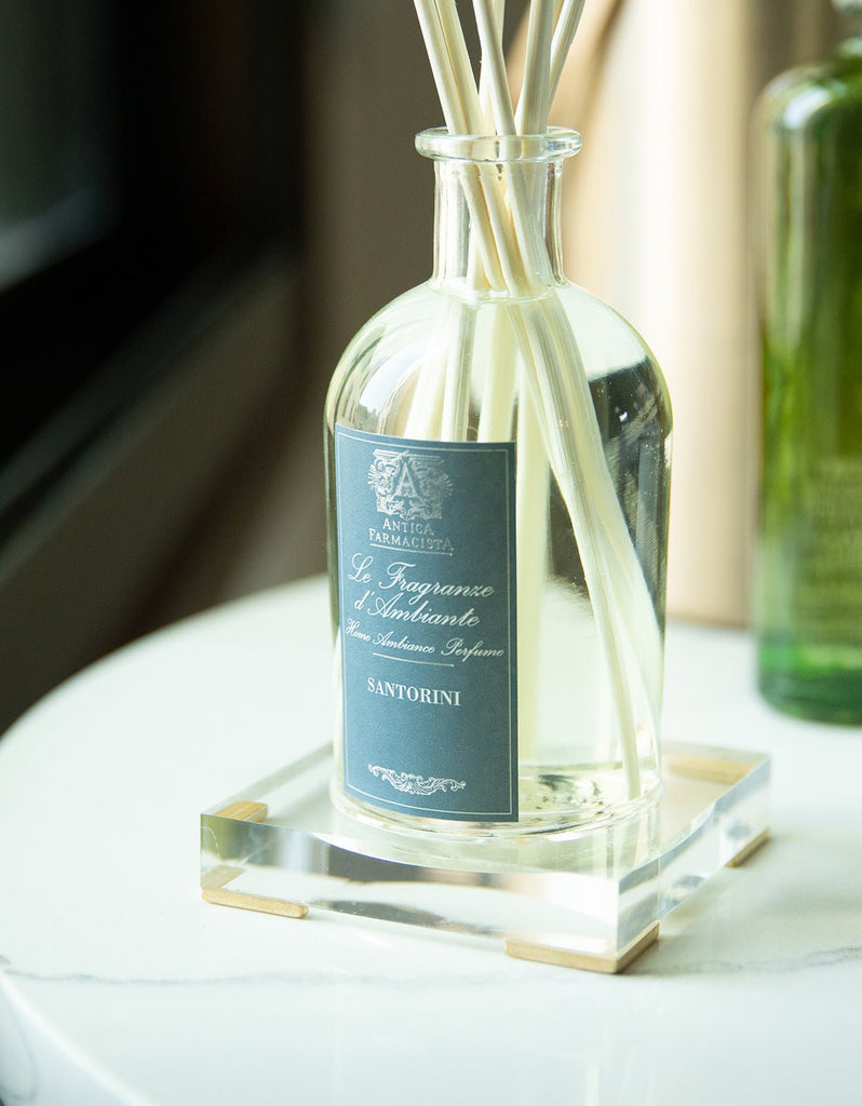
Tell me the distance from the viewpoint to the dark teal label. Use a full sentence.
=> Seen from the camera, the dark teal label lies at a depth of 552 millimetres.
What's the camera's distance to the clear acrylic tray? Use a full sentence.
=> The z-distance from the camera to the clear acrylic tray is 554 millimetres.
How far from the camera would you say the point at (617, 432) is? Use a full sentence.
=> The point at (617, 432) appears at a camera distance of 560 millimetres.
